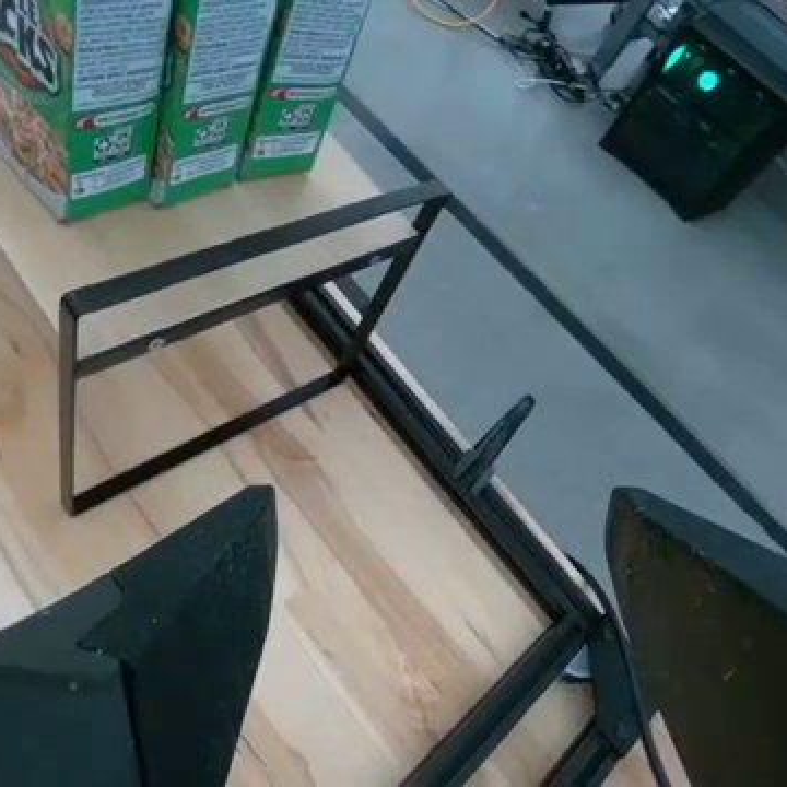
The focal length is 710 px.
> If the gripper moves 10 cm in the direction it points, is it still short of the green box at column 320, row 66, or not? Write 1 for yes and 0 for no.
1
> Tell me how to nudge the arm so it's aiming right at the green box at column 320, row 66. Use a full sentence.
Before approaching the green box at column 320, row 66, the arm must first move 3.9 cm to the left and 8.4 cm up.
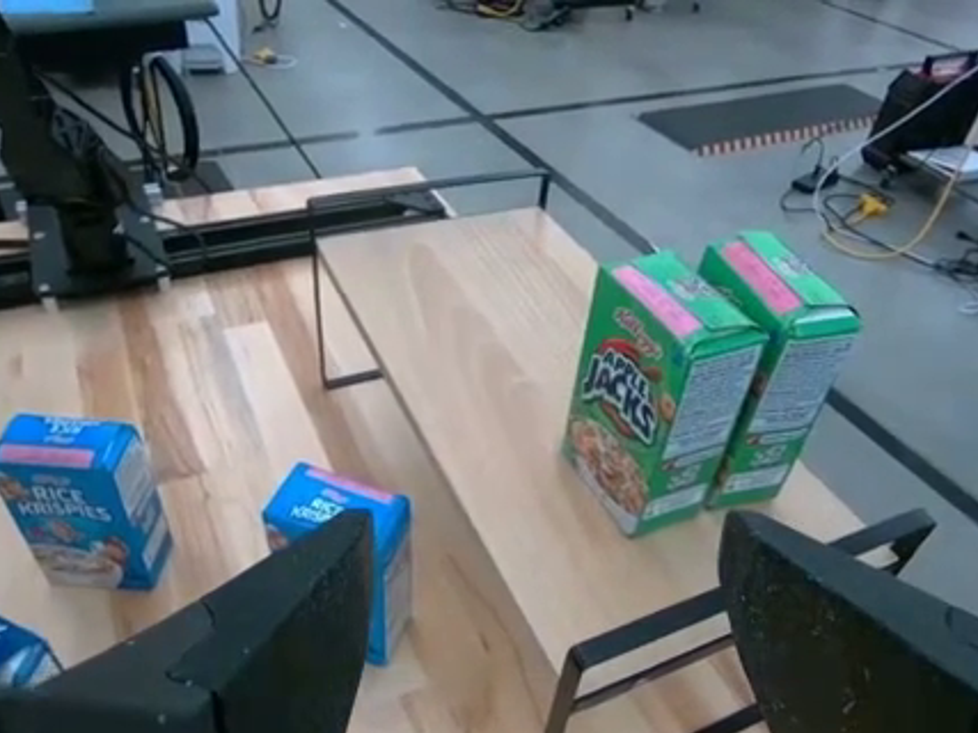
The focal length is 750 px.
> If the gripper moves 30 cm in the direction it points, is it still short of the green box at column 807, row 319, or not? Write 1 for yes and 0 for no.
0
